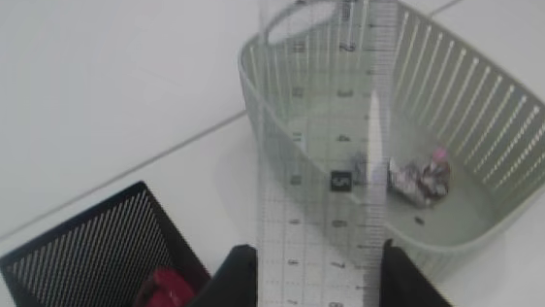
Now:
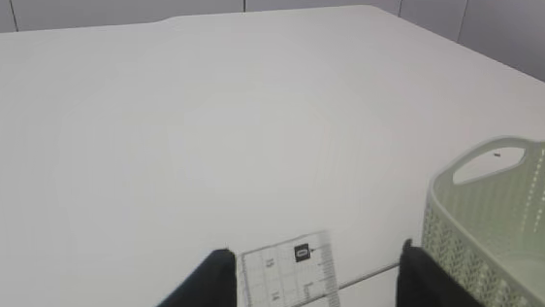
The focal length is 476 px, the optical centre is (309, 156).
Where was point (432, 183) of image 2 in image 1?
[240, 51]
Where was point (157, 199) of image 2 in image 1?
[41, 75]
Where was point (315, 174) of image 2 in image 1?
[186, 33]
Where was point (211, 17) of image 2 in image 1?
out of view
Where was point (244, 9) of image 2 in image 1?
out of view
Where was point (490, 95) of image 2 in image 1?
out of view
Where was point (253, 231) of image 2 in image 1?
[129, 95]
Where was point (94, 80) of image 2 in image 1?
out of view
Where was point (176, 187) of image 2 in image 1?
[58, 61]
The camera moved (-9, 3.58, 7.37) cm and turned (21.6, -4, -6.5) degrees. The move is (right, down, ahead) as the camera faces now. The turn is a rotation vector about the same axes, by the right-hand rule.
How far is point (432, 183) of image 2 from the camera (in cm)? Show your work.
Same point in image 1: (240, 51)
Lens distortion: small
Without the rotation = (240, 51) rotated by (-21.6, 4, 6.5) degrees = (277, 227)
Disparity in x = 277 - 432 = -155 px
Pixels from centre = 277 - 309 = -32 px
Depth = (focal length * move right - pixels from centre * move ahead) / disparity = (476 * (-9) - (-32) * 7.37) / (-155) = (-4284 - (-235.84)) / (-155) = -4048.16 / (-155) = 26.1 cm
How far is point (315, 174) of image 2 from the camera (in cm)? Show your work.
Same point in image 1: (186, 33)
Lens distortion: small
Without the rotation = (186, 33) rotated by (-21.6, 4, 6.5) degrees = (228, 205)
Disparity in x = 228 - 315 = -87 px
Pixels from centre = 228 - 309 = -81 px
Depth = (focal length * move right - pixels from centre * move ahead) / disparity = (476 * (-9) - (-81) * 7.37) / (-87) = (-4284 - (-596.97)) / (-87) = -3687.03 / (-87) = 42.4 cm
